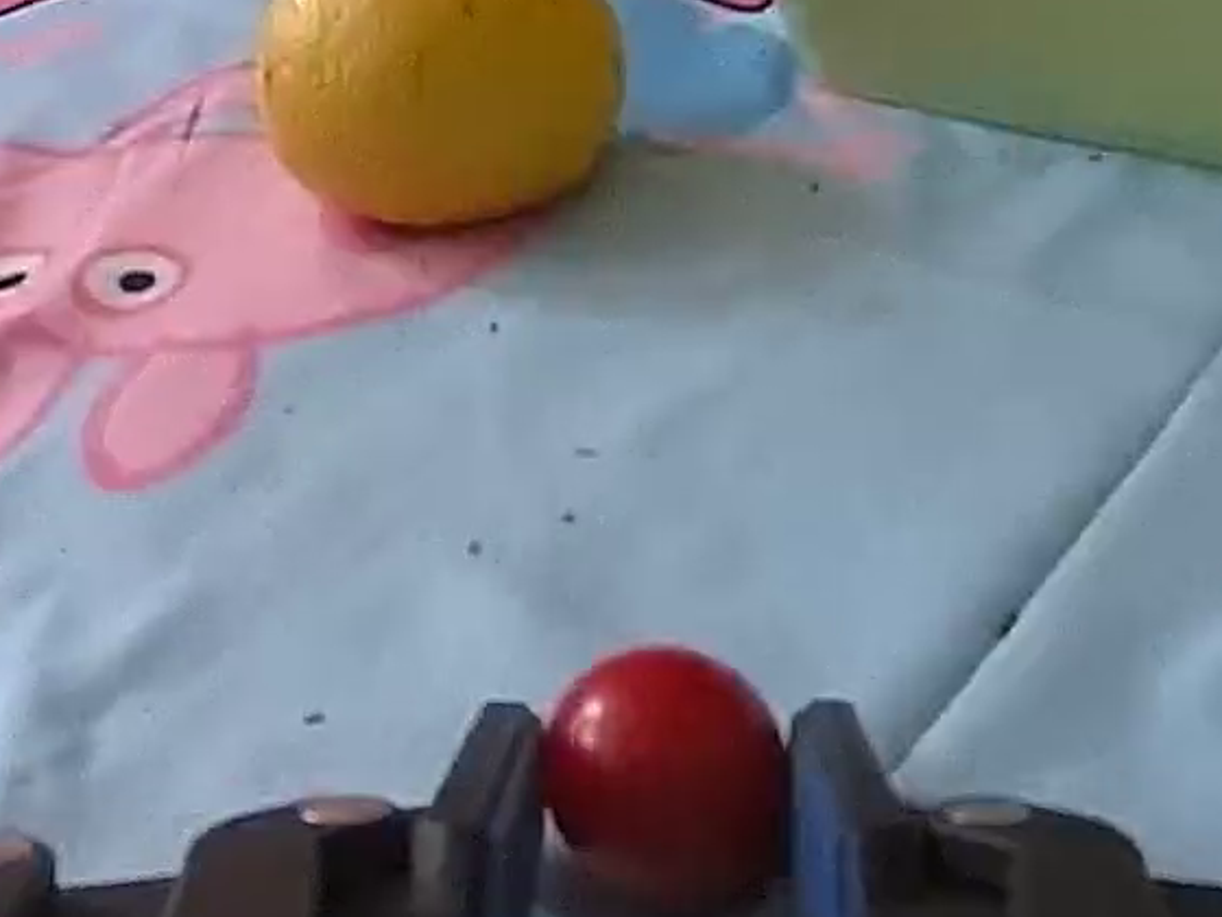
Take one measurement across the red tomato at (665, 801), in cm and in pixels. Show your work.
Real size ≈ 2.0 cm
Edge pixels: (665, 647), (665, 913)
Size in the image = 913 - 647 = 266 px
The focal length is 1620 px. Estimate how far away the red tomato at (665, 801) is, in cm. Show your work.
Distance = focal length · real size / size in the image = 1620 · 2.0 / 266 = 12.2 cm
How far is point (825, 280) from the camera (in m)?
0.215
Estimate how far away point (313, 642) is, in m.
0.160
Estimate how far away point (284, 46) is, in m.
0.222
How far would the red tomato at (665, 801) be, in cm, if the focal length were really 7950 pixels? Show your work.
Distance = focal length · real size / size in the image = 7950 · 2.0 / 266 = 59.8 cm
